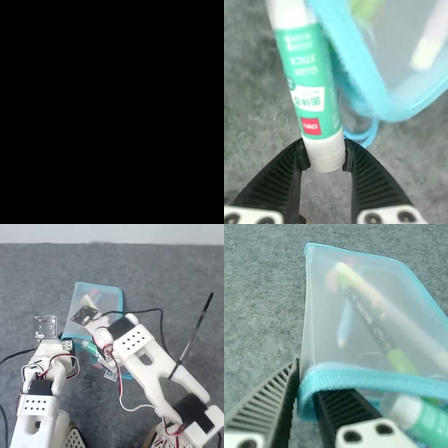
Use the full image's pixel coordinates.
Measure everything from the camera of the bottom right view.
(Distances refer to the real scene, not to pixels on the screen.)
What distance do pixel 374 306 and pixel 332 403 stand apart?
15.6 centimetres

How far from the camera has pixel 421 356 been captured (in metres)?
0.20

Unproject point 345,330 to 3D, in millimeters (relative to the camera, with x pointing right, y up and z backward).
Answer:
(9, 5, -208)

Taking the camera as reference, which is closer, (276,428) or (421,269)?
(276,428)

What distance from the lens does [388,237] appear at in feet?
1.00

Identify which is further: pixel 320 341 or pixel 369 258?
pixel 369 258

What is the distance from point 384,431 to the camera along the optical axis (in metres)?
0.08

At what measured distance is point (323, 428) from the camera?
9.1 cm

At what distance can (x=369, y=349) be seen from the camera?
0.659 feet

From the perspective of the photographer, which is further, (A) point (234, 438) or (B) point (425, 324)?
(B) point (425, 324)

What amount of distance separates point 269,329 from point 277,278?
0.07 metres

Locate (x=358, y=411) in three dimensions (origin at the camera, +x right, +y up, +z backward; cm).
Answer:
(0.9, -3.2, -8.9)

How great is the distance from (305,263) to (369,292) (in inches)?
3.49

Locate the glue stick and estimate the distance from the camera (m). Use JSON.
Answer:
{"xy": [429, 420], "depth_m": 0.108}

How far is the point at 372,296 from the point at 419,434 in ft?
0.53

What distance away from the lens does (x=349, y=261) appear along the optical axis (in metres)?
0.27

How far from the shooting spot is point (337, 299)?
229 mm

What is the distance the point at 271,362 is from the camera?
194mm
